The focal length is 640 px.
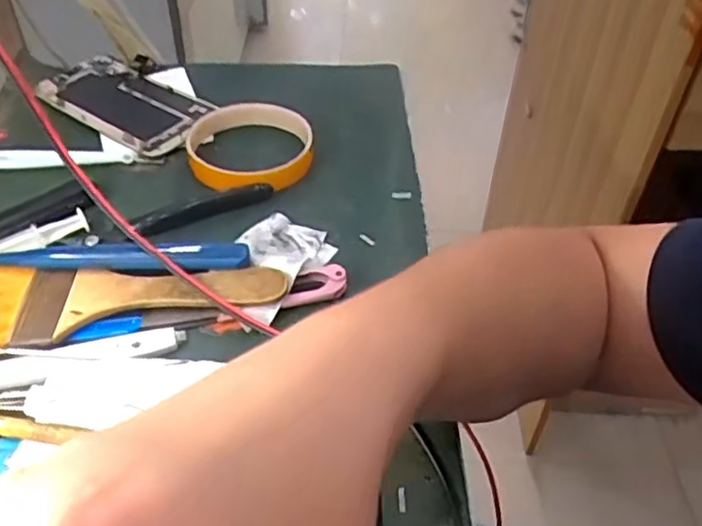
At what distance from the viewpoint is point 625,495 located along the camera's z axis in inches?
41.58

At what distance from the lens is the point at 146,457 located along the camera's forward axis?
122 millimetres

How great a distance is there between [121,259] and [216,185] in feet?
0.297

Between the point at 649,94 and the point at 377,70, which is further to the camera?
the point at 649,94

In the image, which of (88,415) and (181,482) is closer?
(181,482)

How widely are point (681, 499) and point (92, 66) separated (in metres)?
1.064

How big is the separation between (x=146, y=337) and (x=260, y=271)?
65 mm

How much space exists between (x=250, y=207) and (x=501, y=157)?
35.25 inches

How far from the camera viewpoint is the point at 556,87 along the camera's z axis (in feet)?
3.417

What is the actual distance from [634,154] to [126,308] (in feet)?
2.190

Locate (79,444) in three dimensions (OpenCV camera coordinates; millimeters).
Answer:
(-57, 38, 133)

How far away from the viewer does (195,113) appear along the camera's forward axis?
1.497ft

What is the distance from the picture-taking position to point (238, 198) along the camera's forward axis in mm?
388

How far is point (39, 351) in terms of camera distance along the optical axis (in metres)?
0.299

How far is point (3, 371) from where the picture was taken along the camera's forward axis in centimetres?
29.1

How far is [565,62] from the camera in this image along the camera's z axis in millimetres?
981

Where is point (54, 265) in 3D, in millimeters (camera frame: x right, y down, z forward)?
(-155, 1, 331)

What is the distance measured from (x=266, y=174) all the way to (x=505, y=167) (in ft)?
2.984

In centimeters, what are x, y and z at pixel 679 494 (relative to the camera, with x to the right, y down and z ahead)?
(52.9, 37.2, 105.4)

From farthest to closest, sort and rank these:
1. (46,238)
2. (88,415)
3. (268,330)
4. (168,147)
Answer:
(168,147) → (46,238) → (268,330) → (88,415)

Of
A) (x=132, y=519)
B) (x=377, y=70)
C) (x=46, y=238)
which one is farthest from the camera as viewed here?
(x=377, y=70)

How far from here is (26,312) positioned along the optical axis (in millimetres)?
316

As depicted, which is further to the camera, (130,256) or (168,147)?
(168,147)
